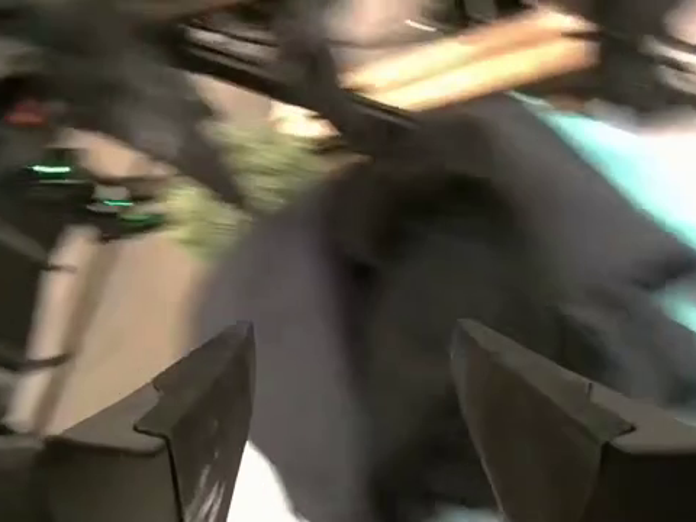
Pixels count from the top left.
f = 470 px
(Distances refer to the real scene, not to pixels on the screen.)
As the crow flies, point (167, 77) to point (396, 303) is 7 inches.
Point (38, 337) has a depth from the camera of 74 inches.
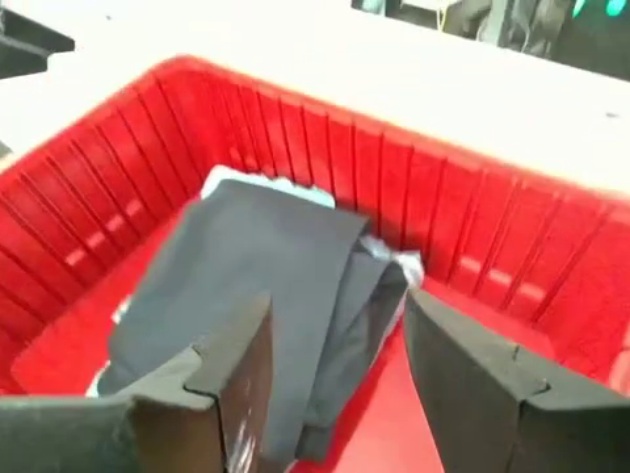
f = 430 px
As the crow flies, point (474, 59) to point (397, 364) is 22 inches.
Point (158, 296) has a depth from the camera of 16 inches.
